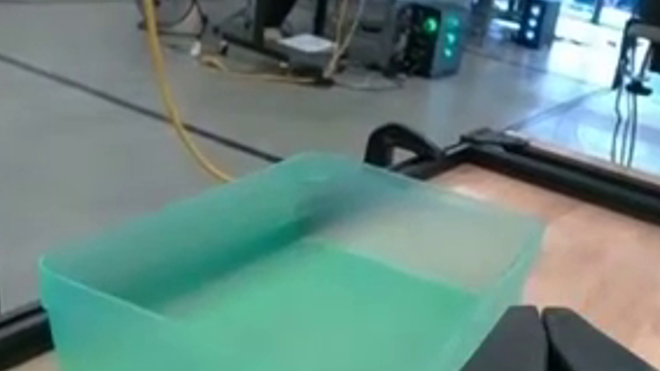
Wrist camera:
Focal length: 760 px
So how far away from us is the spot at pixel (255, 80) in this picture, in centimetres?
430.5 cm
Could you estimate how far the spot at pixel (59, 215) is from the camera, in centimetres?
246.4 cm
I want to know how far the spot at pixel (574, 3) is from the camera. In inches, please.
186.7 in
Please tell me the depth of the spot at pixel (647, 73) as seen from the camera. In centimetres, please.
112.9 cm
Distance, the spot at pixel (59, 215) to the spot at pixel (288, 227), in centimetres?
206.6 cm
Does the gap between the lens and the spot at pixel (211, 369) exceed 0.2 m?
yes
